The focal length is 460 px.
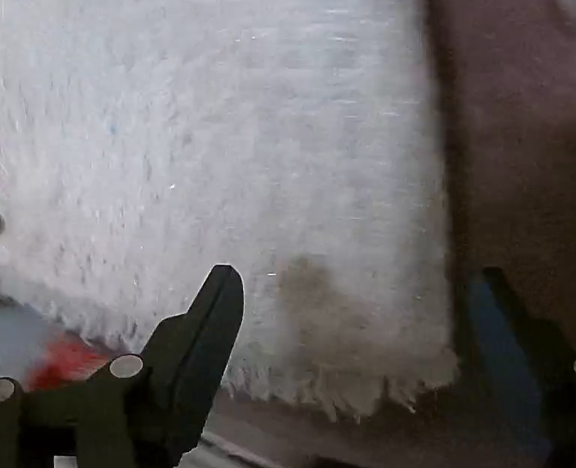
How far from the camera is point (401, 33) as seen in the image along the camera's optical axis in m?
0.120

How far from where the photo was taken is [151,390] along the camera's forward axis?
0.278 feet

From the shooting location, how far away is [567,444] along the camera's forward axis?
0.062m

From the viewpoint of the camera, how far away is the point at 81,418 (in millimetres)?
76

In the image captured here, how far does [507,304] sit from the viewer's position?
3.80 inches

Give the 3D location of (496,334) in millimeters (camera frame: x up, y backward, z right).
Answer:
(-24, -96, 46)

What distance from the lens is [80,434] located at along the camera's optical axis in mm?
72

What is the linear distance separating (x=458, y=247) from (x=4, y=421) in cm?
12.5

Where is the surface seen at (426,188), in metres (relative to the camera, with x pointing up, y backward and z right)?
(0.013, -0.131, 0.040)

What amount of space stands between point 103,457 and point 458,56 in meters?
0.125

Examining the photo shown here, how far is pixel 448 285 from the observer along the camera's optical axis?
13.5 centimetres

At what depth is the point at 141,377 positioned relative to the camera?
0.086m

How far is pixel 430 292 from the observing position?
138mm

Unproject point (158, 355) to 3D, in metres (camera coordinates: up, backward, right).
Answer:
(-0.026, -0.093, -0.027)
